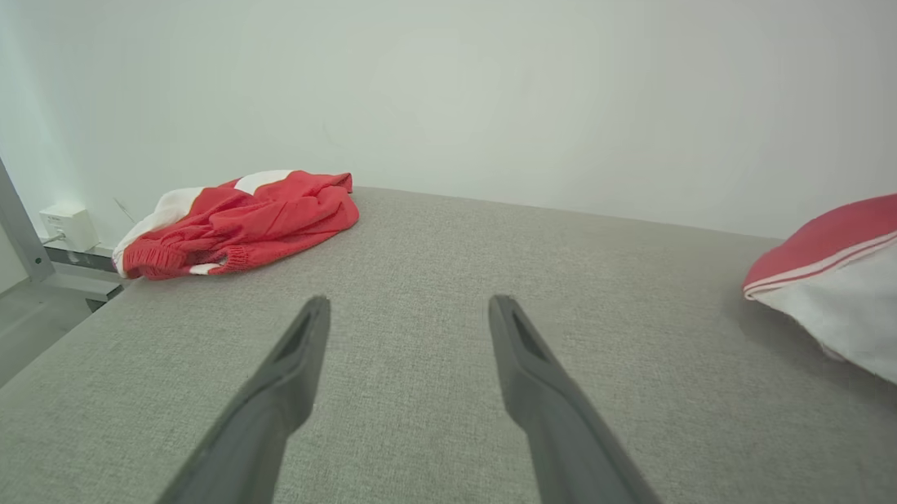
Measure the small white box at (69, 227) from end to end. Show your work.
Real size ≈ 10.2 cm
Opposite edges: (59, 205), (80, 251)
Apparent size = √((80 - 59)² + (251 - 205)²) = 51 px
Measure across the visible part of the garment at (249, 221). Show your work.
Real size ≈ 20.5 cm
Opposite edges: (115, 249), (351, 200)
Apparent size = √((351 - 115)² + (249 - 200)²) = 241 px
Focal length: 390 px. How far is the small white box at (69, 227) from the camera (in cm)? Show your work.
Distance from the camera = focal length × real size / apparent size = 390 × 10.2 / 51 = 78.0 cm
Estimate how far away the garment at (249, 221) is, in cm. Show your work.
Distance from the camera = focal length × real size / apparent size = 390 × 20.5 / 241 = 33.2 cm
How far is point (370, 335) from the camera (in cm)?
26.1
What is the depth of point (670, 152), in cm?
56.5
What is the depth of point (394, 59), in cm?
56.8
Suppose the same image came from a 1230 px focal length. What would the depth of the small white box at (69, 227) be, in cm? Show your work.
Distance from the camera = focal length × real size / apparent size = 1230 × 10.2 / 51 = 246.0 cm
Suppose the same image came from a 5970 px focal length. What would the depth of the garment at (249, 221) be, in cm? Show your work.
Distance from the camera = focal length × real size / apparent size = 5970 × 20.5 / 241 = 507.8 cm
